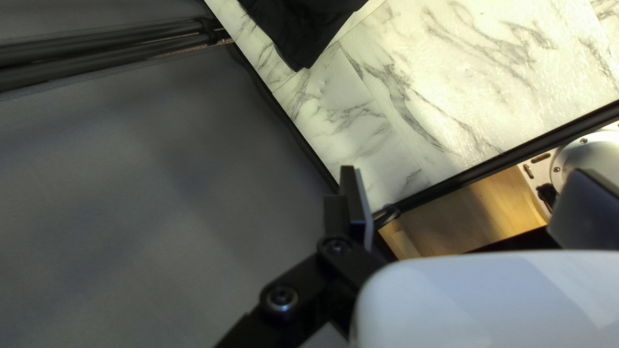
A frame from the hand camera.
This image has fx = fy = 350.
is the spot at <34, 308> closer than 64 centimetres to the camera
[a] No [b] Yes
b

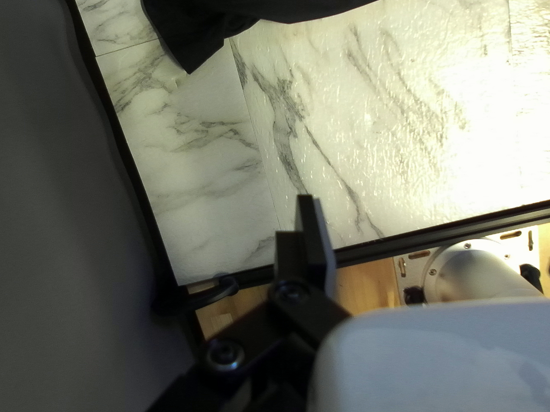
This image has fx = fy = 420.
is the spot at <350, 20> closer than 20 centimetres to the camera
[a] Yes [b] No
b

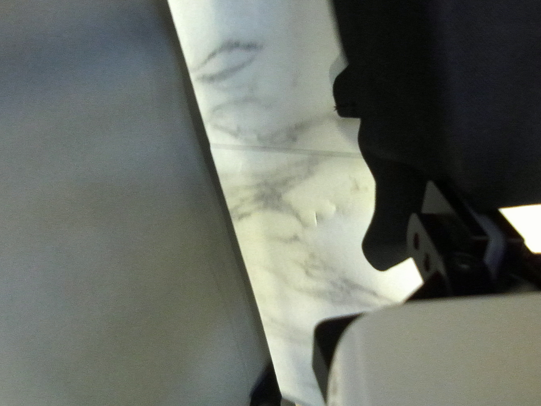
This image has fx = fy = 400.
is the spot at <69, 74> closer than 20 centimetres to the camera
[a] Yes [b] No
b

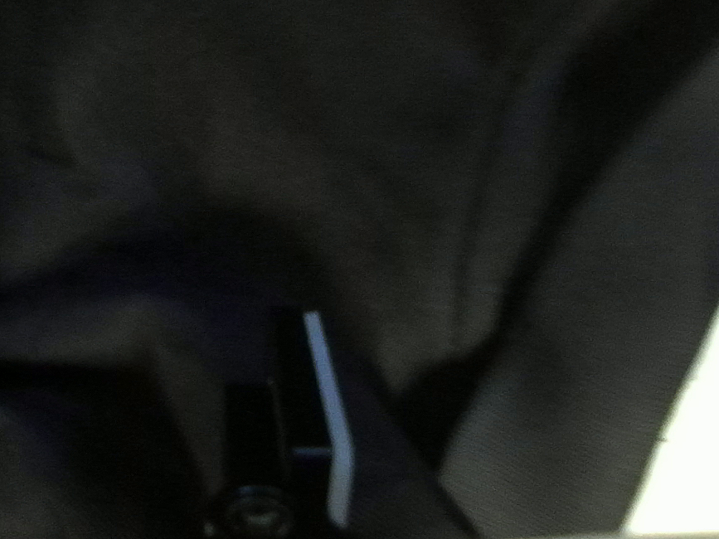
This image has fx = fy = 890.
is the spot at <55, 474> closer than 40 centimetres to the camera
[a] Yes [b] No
a

